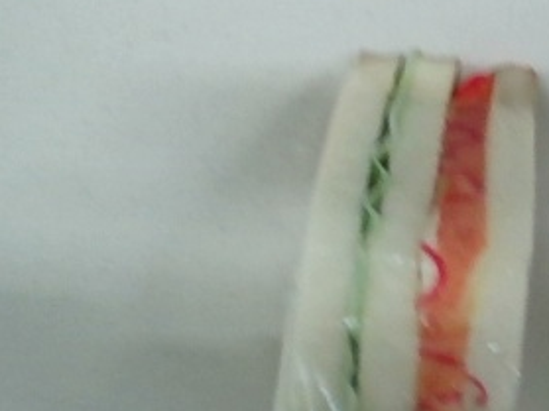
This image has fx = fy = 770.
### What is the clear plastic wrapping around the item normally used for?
It is used to keep food fresh and clean.

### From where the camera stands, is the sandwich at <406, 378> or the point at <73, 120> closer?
The sandwich.

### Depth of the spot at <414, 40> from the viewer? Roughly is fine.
~0.20 metres.

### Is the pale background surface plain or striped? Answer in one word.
Plain

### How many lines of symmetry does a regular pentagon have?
A regular pentagon has five lines of symmetry.

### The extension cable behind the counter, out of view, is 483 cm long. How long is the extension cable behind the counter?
The extension cable is 483 cm long.

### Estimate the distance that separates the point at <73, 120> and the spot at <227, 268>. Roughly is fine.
~0.06 metres.

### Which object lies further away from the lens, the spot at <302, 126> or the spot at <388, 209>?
The spot at <302, 126>.

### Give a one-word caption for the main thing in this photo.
Sandwich

